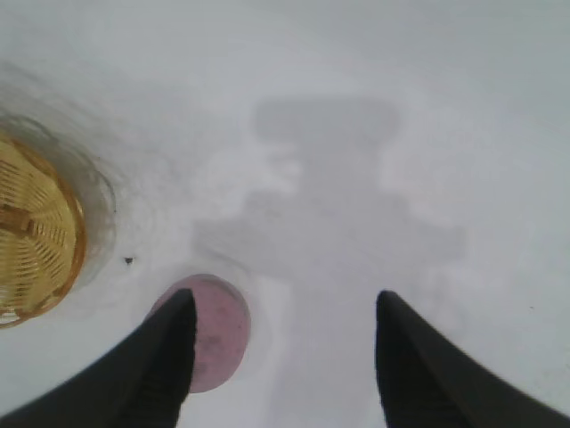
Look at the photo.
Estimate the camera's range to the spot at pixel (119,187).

approximately 28.8 cm

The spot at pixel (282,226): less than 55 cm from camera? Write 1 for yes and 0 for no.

1

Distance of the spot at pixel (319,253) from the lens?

approximately 28.2 cm

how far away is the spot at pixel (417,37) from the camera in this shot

approximately 26.9 cm

